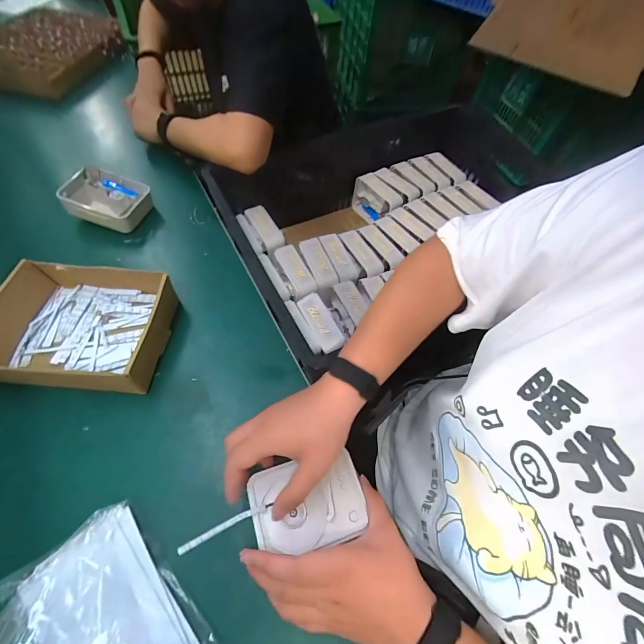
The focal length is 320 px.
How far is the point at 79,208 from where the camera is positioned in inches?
22.85

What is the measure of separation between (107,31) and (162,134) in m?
0.60

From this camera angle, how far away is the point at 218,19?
2.315 feet

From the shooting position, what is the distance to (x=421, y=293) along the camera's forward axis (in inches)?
15.81

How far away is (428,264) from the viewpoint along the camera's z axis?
0.40 meters

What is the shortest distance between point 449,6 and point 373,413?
4.547 feet

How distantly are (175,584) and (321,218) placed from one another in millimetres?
742

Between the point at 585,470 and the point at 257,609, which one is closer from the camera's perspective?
the point at 585,470

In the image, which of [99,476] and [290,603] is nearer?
[290,603]

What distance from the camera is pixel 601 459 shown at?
7.87 inches

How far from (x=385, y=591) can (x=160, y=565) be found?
0.795 feet

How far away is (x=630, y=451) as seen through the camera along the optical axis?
7.38 inches

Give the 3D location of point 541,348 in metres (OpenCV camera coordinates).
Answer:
(0.170, 0.020, 0.250)

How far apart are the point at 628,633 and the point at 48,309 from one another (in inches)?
28.08

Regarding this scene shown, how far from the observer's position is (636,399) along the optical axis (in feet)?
0.62

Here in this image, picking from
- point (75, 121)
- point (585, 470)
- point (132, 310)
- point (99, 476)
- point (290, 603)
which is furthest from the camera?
point (75, 121)

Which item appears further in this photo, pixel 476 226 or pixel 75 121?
pixel 75 121

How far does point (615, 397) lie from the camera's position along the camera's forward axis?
0.657 feet

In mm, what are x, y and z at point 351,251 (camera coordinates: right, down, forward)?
(61, -143, 657)

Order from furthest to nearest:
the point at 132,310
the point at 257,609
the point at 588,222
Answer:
the point at 132,310
the point at 257,609
the point at 588,222

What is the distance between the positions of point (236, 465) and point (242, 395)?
15.2cm

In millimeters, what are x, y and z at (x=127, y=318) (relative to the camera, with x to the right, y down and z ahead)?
(-306, -5, 509)

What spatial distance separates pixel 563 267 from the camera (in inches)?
9.78
